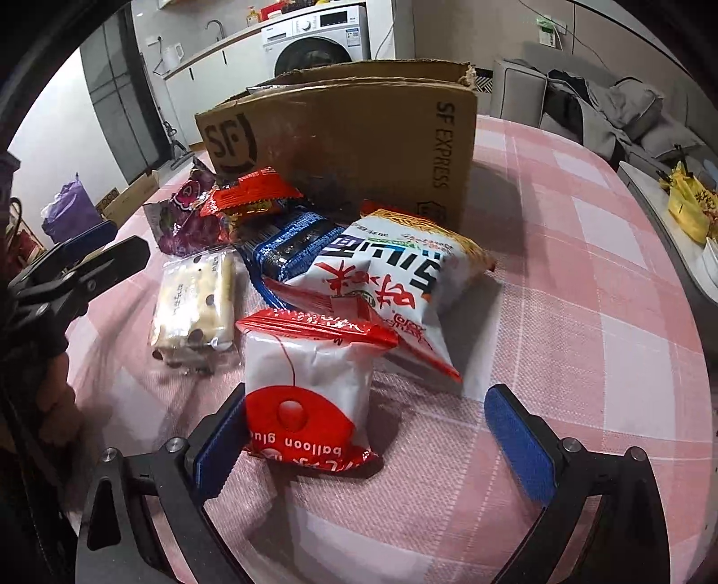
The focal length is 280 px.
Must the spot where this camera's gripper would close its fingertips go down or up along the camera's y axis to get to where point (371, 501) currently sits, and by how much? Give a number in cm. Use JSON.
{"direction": "down", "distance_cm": 5.1}

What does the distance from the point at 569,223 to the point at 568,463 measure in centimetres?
23.7

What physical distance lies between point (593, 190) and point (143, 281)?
0.535 m

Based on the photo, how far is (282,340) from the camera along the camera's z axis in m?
0.091

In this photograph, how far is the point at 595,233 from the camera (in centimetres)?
19.6

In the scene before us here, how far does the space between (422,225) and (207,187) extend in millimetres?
191

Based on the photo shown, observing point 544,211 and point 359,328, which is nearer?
point 359,328

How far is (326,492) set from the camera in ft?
0.352

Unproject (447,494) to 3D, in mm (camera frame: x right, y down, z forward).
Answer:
(35, 85, 103)

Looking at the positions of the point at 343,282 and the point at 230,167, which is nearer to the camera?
the point at 343,282

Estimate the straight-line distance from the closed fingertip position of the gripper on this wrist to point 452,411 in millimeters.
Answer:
42

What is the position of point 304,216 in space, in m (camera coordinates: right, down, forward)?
(-0.046, -0.064, 0.178)

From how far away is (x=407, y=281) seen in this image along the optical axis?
0.108m

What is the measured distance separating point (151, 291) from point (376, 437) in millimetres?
231

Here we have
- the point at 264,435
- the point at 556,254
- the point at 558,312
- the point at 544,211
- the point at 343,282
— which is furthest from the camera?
the point at 544,211

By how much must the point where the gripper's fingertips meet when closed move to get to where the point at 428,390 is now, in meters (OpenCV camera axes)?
(0.028, 0.004, 0.004)

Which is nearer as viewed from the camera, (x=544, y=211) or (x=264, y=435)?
(x=264, y=435)

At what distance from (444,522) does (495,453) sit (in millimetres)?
42

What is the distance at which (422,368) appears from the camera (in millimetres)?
140

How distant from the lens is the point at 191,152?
2258mm

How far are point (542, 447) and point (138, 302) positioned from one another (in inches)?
11.78

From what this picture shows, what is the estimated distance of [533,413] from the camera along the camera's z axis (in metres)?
0.119

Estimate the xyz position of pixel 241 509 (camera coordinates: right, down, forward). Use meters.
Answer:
(-0.066, 0.101, 0.100)

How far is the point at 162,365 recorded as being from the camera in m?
0.148

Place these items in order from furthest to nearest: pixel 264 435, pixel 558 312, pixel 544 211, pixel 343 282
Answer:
pixel 544 211 > pixel 558 312 > pixel 343 282 > pixel 264 435

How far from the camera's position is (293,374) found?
9.1cm

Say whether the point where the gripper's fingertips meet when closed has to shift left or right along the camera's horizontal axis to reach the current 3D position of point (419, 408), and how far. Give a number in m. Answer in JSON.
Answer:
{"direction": "right", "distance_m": 0.023}
